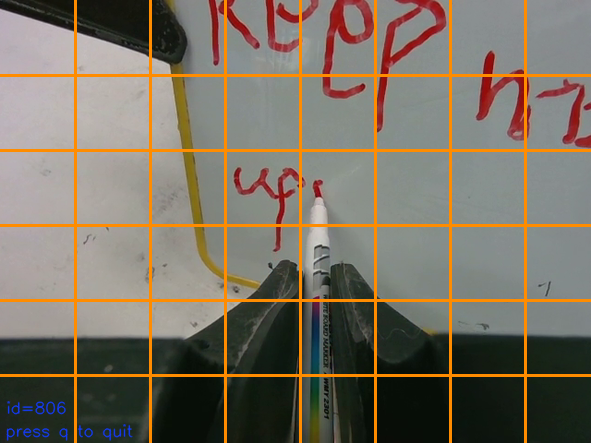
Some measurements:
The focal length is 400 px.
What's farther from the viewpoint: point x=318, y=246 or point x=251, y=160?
Point x=251, y=160
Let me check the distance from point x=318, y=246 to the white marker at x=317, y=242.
0.1 inches
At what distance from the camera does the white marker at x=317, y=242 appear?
6.2 inches
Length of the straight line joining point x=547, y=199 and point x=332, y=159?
3.6 inches
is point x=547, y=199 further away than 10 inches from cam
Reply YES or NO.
NO
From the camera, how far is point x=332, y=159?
7.2 inches
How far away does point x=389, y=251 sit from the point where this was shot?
7.8 inches
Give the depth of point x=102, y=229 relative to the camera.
12.1 inches
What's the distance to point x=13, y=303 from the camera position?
11.4 inches
